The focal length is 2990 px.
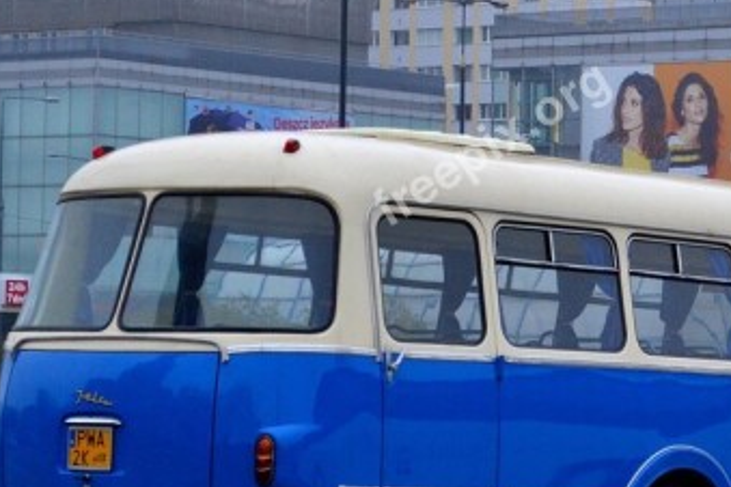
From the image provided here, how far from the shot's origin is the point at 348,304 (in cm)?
1460

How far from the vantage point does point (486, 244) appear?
1537cm

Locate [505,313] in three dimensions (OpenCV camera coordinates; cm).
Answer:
(72, 36, 1536)

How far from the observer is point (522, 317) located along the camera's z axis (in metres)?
15.5

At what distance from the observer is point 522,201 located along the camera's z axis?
15611 millimetres

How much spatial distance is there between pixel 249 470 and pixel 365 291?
1085 mm

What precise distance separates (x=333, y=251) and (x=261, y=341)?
0.60 metres

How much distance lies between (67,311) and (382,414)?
1.78 metres

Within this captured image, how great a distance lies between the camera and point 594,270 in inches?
629

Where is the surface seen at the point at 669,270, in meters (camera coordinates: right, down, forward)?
(1.67, 0.15, 16.38)

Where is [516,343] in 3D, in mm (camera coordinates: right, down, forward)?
(774, 515, 15362)

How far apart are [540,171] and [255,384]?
2328mm

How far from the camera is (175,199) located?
1514 centimetres

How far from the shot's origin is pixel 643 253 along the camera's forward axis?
16189 mm

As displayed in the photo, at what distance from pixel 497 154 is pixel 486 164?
0.35 m

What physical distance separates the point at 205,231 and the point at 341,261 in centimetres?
76

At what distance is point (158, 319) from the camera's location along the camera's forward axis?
14846mm

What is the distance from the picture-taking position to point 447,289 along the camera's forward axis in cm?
1513
